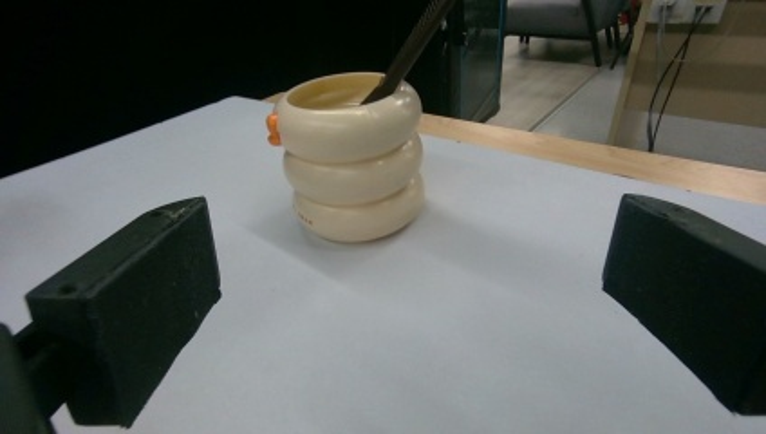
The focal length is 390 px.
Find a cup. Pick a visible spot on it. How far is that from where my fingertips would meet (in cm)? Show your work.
Where the fingertips would meet: pixel (413, 239), depth ≈ 11.2 cm
Cup: pixel (353, 145), depth ≈ 24.0 cm
Forward = object depth − fingertip depth = 24.0 − 11.2 = 12.8 cm
Right of the fingertips ≈ -2.7 cm
Down from the fingertips ≈ -5.0 cm
Straight-line distance = √(forward² + right² + down²) = √(12.8² + (-2.7)² + (-5.0)²) = 14.0 cm
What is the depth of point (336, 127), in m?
0.234
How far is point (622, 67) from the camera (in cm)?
281.1
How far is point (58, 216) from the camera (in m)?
0.361
